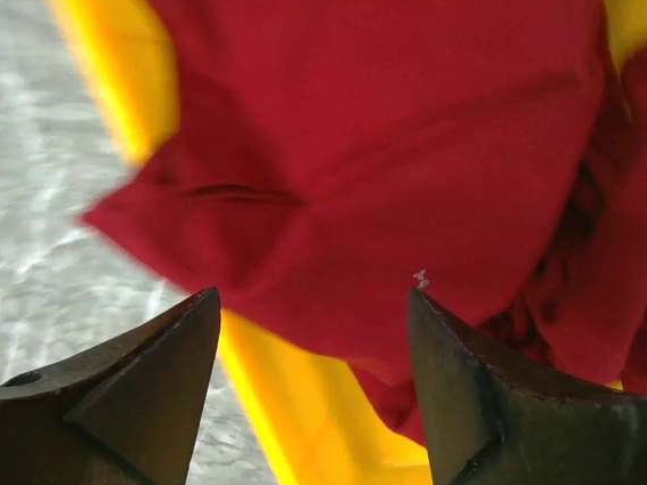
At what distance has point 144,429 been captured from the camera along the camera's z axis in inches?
3.45

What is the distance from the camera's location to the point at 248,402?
0.771ft

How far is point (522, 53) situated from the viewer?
5.54 inches

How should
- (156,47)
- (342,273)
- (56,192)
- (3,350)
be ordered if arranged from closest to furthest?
1. (342,273)
2. (156,47)
3. (56,192)
4. (3,350)

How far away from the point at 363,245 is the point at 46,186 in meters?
0.256

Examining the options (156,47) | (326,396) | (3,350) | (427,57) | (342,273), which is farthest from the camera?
(3,350)

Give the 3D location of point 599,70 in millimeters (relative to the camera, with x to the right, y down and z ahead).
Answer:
(88, -55, 141)

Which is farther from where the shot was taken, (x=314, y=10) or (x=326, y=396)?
(x=326, y=396)

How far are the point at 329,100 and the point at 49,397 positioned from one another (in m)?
0.155

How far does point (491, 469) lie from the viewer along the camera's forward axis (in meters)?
0.070

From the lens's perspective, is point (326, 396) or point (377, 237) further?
point (326, 396)

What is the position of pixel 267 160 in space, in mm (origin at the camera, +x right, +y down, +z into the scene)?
(-27, -39, 215)

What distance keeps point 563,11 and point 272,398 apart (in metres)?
0.213

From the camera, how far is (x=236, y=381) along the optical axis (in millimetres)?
235

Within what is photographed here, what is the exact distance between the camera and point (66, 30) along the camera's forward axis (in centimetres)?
27.6

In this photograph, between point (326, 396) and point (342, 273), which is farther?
point (326, 396)

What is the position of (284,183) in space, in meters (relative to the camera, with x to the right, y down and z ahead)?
(-0.018, -0.028, 0.214)

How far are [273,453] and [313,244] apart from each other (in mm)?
131

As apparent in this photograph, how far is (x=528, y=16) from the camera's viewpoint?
13.9 centimetres

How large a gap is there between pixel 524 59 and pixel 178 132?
5.81 inches

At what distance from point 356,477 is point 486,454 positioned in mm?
248

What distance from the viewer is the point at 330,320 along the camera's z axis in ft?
0.622

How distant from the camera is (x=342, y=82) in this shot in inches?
7.19
